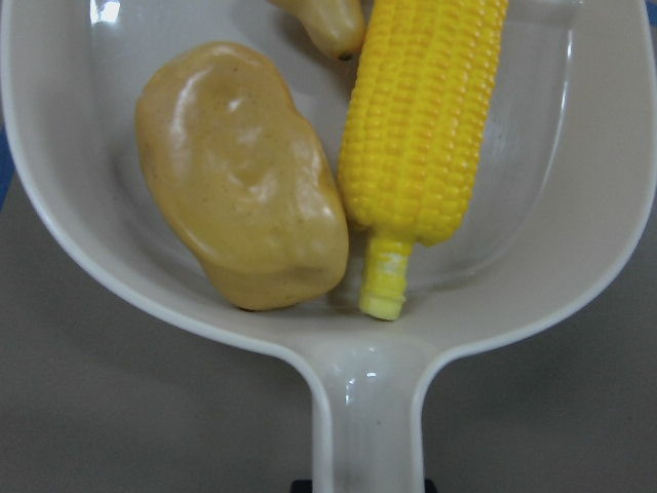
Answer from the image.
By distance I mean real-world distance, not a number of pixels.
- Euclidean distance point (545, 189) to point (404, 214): 8.5 centimeters
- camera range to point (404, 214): 16.4 centimeters
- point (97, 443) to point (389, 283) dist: 13.6 centimeters
